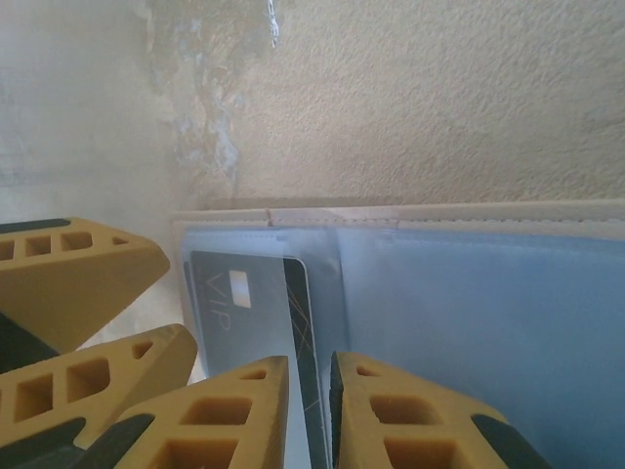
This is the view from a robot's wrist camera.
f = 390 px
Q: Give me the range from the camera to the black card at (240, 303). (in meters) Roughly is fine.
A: Approximately 0.12 m.
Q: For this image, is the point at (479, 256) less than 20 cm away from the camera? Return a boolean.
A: true
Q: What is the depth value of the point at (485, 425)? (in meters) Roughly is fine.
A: Its depth is about 0.06 m.
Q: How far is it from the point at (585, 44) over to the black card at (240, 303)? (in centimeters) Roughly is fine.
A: approx 11 cm
